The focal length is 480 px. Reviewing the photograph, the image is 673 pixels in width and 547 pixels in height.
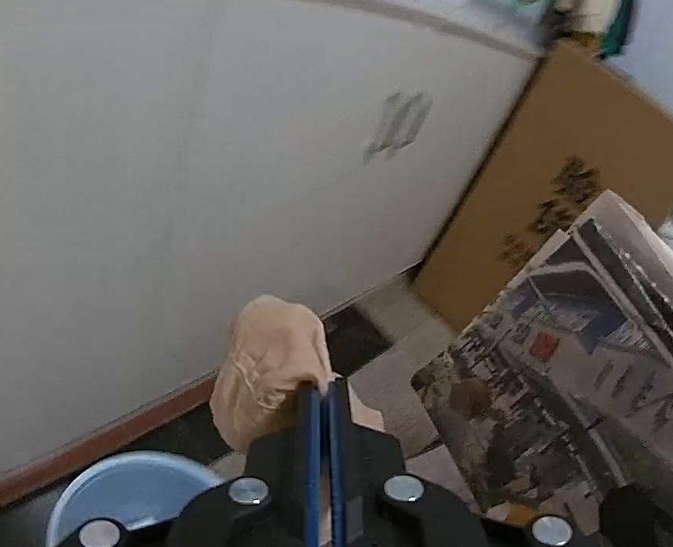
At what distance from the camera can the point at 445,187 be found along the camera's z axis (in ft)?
3.609

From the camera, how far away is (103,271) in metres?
0.494

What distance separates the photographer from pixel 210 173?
52.0cm

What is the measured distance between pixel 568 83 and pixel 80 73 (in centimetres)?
101.8

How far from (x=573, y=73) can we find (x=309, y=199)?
720mm

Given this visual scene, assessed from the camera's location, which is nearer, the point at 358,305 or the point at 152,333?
the point at 152,333

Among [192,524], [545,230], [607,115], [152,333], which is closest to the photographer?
[192,524]

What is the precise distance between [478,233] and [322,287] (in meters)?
0.487

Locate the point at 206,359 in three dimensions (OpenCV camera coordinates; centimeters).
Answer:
(-23.7, 15.7, 83.9)

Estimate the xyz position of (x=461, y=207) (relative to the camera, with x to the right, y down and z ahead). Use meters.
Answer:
(0.336, -0.176, 1.243)

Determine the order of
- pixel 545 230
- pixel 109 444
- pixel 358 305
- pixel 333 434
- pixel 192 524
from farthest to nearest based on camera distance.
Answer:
pixel 358 305 > pixel 545 230 > pixel 109 444 > pixel 333 434 > pixel 192 524

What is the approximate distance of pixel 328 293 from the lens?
1.041 meters

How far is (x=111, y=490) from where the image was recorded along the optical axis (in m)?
0.537

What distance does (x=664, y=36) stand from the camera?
4.031ft

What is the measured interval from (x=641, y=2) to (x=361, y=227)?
1342mm

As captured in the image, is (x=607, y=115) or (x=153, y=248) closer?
(x=153, y=248)

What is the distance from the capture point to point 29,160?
0.331 metres

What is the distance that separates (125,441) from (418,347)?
77.0cm

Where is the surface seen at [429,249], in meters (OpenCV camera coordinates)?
(0.270, -0.069, 1.365)

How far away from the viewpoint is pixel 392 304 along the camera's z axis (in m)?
1.334

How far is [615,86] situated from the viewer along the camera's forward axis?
2.885ft

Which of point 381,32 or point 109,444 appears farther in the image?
point 109,444

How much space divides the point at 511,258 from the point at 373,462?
1.179m
